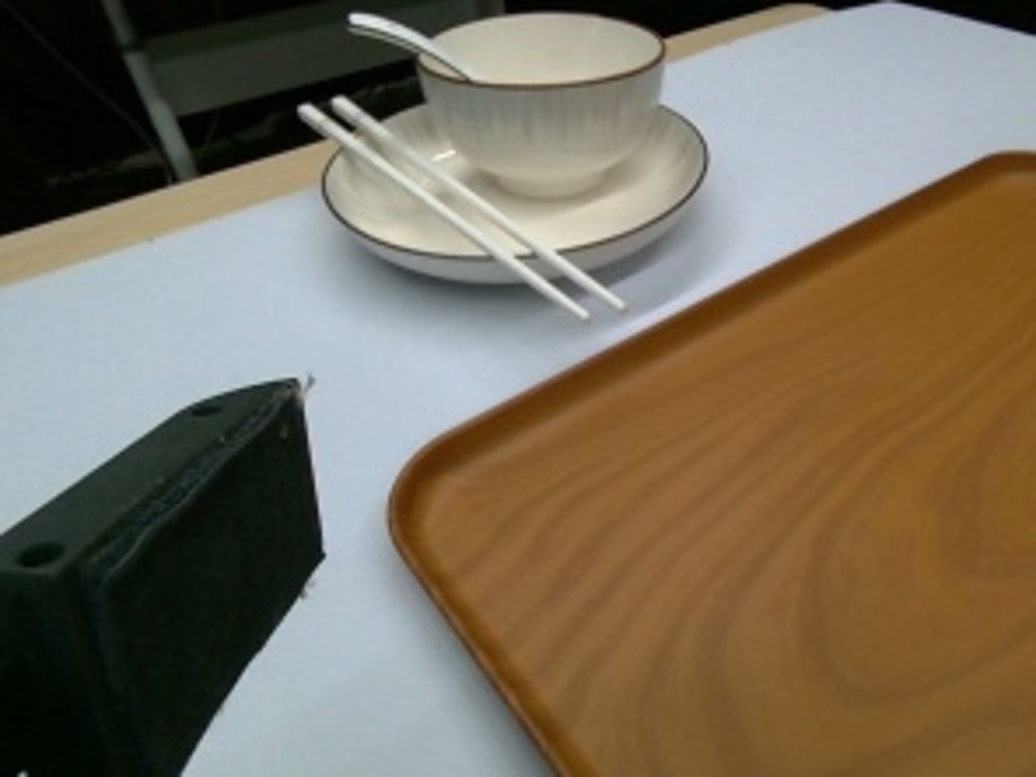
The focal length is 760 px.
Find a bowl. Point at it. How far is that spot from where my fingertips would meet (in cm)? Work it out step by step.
Where the fingertips would meet: at (701, 416), depth ≈ 11.2 cm
Bowl: at (547, 120), depth ≈ 32.3 cm
Ahead = object depth − fingertip depth = 32.3 − 11.2 = 21.1 cm
Right of the fingertips ≈ -4.7 cm
Down from the fingertips ≈ -12.2 cm
Straight-line distance = √(ahead² + right² + down²) = √(21.1² + (-4.7)² + (-12.2)²) = 24.8 cm
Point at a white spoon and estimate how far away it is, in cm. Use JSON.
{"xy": [369, 26], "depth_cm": 33.8}
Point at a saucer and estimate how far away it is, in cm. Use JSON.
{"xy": [586, 218], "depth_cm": 36.5}
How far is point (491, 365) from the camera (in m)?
0.296
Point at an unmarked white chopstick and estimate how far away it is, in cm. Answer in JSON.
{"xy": [477, 236], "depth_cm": 29.9}
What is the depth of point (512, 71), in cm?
39.1
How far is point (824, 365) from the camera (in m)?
0.290
